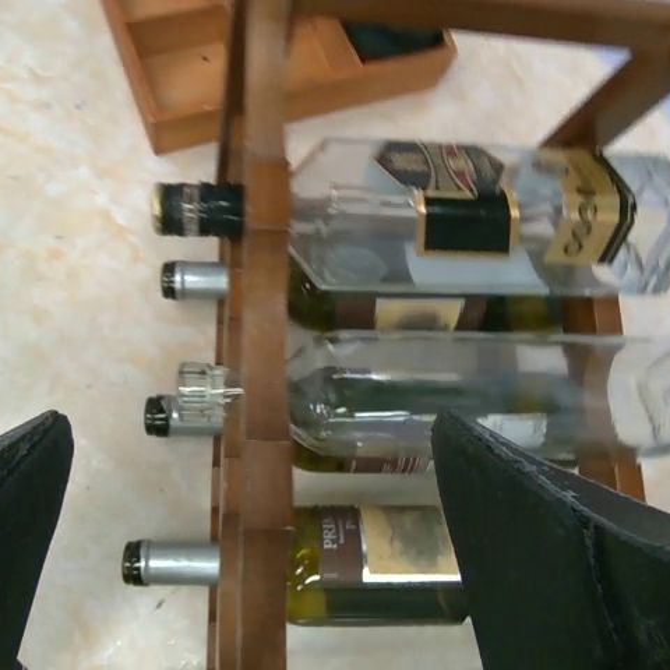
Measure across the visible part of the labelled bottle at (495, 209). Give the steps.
Physical size ≈ 7.6 cm
Opposite edges: (491, 293), (498, 147)
Apparent size = sqrt((498 - 491)^2 + (293 - 147)^2) = 146 px
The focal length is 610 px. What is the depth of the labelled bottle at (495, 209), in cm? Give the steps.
Depth = focal length * physical size / apparent size = 610 * 7.6 / 146 = 31.8 cm
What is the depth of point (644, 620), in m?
0.067
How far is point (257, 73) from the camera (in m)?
0.232
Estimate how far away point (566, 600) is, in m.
0.084
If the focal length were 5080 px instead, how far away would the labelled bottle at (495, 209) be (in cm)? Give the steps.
Depth = focal length * physical size / apparent size = 5080 * 7.6 / 146 = 264.4 cm
